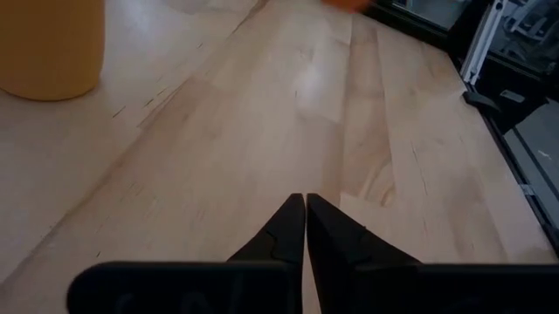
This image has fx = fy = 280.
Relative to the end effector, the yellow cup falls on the left.
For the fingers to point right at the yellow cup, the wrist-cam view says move up.
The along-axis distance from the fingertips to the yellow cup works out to 6 cm.
